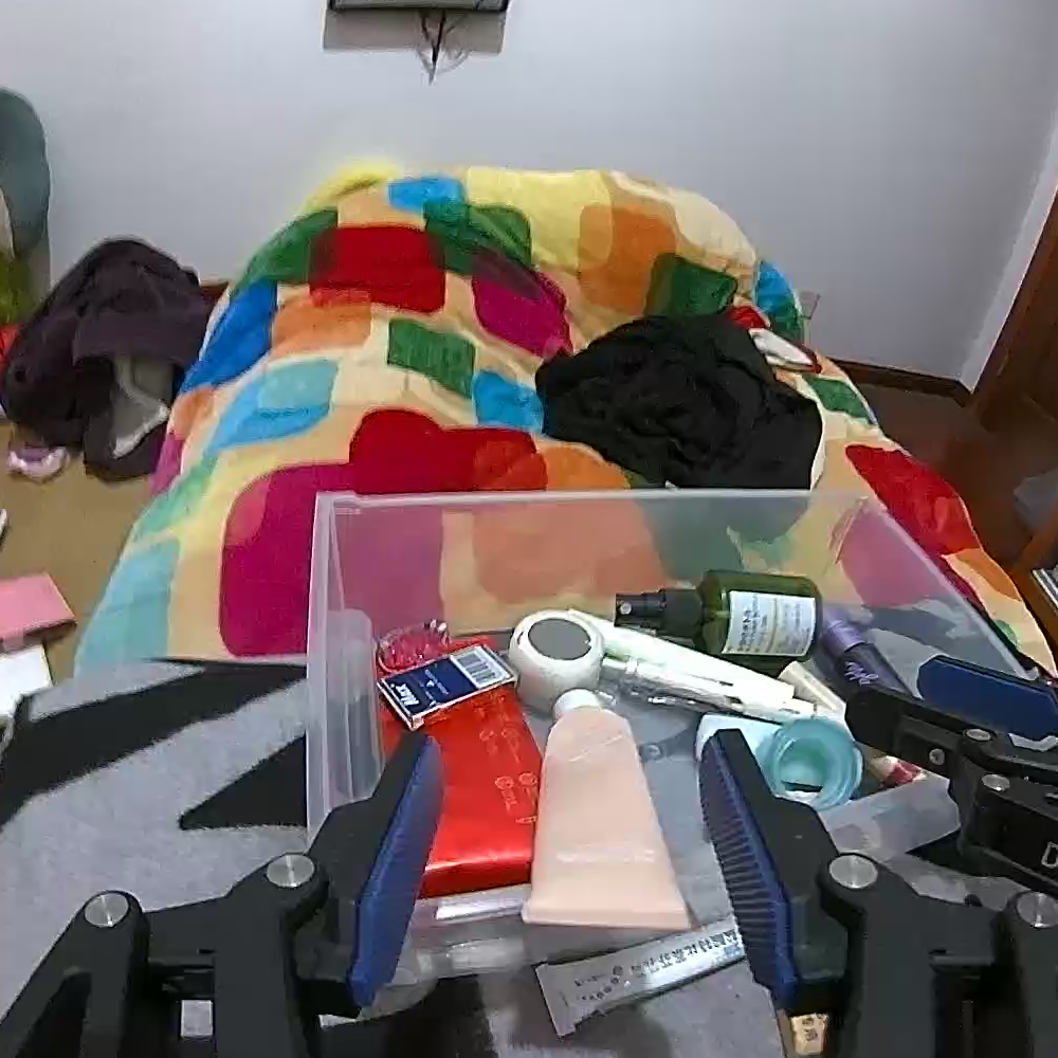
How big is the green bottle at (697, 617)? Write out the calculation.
Actual size ≈ 9.3 cm
Opposite edges: (614, 610), (818, 629)
Size in the image = √((818 − 614)² + (629 − 610)²) = 205 px
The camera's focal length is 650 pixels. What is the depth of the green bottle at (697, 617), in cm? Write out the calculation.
Depth = focal length × actual size ÷ size in the image = 650 × 9.3 ÷ 205 = 29.5 cm
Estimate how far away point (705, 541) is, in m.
0.29
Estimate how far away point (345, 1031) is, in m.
0.15
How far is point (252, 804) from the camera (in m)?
0.20
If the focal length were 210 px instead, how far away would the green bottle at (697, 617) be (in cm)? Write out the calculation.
Depth = focal length × actual size ÷ size in the image = 210 × 9.3 ÷ 205 = 9.5 cm
